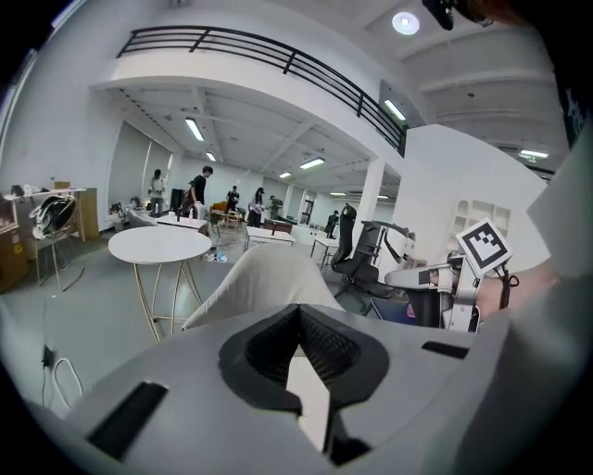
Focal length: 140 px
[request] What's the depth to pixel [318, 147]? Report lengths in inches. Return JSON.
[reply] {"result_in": 126.0}
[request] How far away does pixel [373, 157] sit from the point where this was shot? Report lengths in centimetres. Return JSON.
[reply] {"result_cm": 233.1}
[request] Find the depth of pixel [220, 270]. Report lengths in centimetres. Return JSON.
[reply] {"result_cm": 164.8}
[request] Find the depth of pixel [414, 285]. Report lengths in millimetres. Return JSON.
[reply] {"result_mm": 161}
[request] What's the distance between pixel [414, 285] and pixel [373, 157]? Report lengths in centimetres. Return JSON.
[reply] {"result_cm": 303.5}
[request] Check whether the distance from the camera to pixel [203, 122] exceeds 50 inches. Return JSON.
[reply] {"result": true}
